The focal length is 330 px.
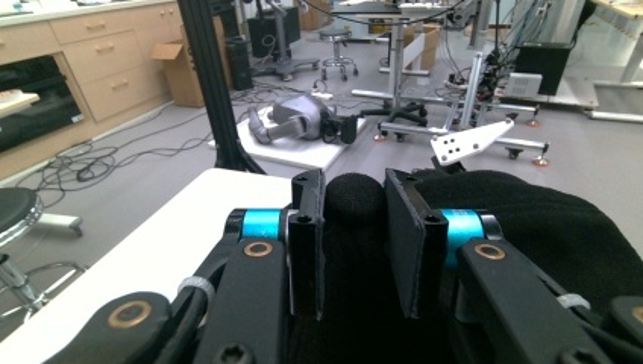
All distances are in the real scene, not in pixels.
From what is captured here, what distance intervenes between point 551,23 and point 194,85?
9.318ft

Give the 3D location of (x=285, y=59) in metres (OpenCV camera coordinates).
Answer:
(-0.394, -1.345, 3.618)

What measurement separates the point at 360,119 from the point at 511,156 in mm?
980

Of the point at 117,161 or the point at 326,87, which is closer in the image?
the point at 117,161

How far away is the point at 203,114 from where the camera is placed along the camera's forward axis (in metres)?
2.769

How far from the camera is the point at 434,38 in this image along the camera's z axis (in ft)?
10.324

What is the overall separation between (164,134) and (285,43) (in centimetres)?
177.8

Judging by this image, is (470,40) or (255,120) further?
(255,120)

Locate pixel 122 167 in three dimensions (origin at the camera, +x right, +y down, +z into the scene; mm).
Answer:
(-1270, -92, 2084)

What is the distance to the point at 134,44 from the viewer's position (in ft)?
8.785

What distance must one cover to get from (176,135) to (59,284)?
142.9 centimetres

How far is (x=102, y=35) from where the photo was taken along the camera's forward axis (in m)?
2.450

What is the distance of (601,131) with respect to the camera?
206.2 cm

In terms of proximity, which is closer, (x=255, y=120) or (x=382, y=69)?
(x=255, y=120)

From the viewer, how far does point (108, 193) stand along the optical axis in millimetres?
1847

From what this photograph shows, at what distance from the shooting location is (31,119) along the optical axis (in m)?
2.176

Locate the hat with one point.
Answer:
(531, 228)

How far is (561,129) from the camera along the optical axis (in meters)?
2.106
